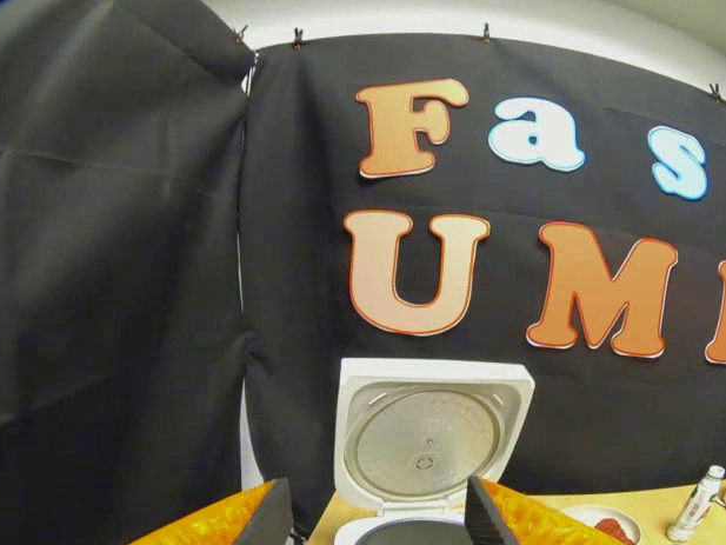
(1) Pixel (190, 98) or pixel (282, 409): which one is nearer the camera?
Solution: Pixel (190, 98)
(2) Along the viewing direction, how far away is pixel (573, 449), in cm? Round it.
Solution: 70 centimeters
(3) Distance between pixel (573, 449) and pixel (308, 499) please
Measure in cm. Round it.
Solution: 78 centimeters
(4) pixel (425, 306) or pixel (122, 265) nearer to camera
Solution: Pixel (122, 265)
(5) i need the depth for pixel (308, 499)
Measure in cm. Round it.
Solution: 93 centimeters
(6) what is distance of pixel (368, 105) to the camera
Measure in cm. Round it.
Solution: 89 centimeters
